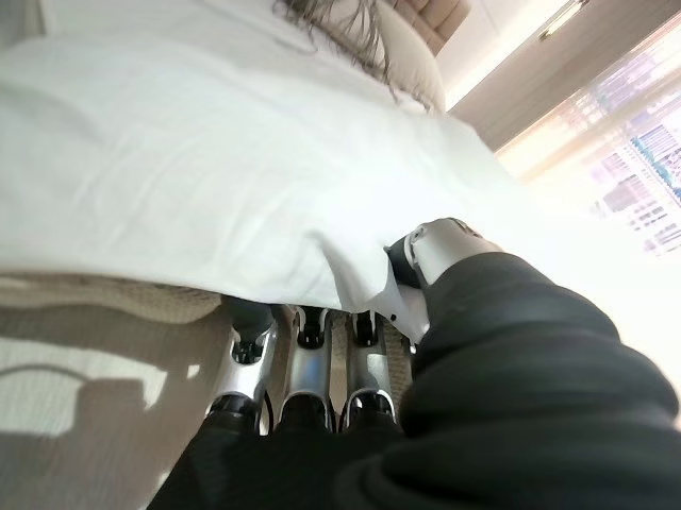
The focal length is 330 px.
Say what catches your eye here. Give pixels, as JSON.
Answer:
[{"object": "cloth", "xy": [161, 181]}]

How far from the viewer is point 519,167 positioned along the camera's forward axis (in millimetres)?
2783

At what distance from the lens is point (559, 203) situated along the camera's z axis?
8.510ft
